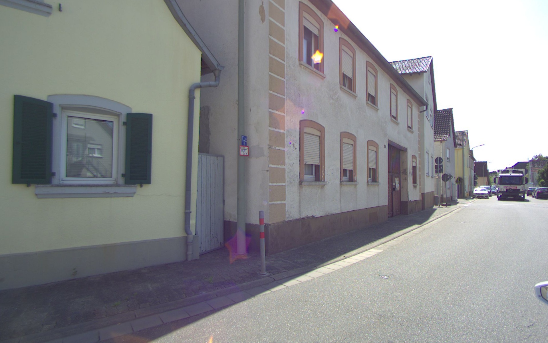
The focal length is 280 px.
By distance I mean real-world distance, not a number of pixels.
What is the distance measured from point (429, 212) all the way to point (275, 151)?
11.4 meters

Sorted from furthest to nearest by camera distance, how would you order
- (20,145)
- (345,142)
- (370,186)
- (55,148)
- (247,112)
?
(370,186), (345,142), (247,112), (55,148), (20,145)

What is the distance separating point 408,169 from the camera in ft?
48.3

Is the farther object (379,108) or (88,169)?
(379,108)

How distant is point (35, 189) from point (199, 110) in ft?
11.6

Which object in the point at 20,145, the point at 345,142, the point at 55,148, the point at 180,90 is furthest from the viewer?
the point at 345,142

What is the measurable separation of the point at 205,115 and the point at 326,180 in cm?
355

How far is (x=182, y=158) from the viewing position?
540 cm

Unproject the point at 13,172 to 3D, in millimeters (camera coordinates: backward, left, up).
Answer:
(-3940, 3679, 15)

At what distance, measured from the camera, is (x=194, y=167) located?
220 inches

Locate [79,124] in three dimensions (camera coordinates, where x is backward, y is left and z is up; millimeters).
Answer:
(-4673, 3266, 787)

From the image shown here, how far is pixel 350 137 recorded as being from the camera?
351 inches

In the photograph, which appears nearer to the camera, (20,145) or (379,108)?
(20,145)

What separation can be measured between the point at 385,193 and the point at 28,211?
11.2 m

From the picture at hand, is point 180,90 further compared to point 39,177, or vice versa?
point 180,90

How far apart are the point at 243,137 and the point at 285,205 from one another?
1697 millimetres

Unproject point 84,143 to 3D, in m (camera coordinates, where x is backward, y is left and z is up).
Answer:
(-4.70, 3.20, 0.48)

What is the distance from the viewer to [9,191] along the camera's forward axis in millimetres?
3906

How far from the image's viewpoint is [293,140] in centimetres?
648

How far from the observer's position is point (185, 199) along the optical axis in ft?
17.6

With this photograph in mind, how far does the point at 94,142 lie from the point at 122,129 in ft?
1.84

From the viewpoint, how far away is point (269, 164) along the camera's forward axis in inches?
229

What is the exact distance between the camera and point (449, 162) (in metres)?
31.7
